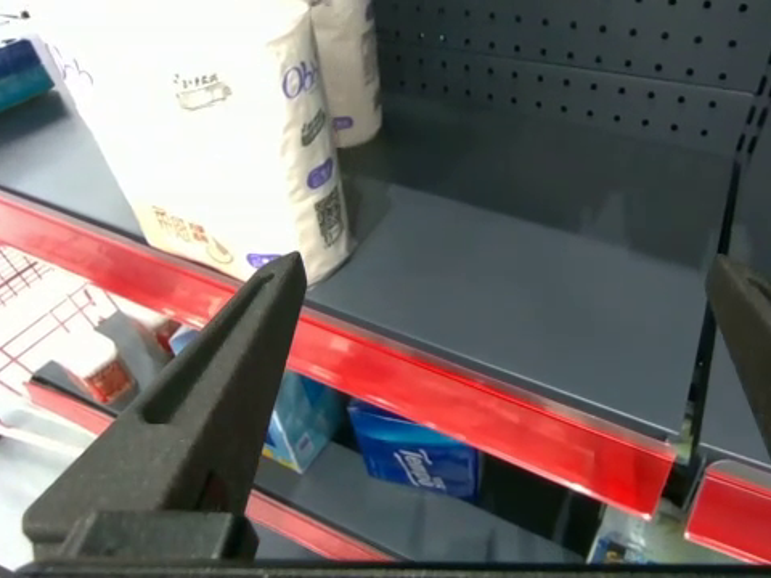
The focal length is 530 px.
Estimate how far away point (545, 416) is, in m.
0.29
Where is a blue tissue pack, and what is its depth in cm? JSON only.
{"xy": [413, 456], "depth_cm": 55.8}
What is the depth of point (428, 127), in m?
0.49
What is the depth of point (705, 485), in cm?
25.9
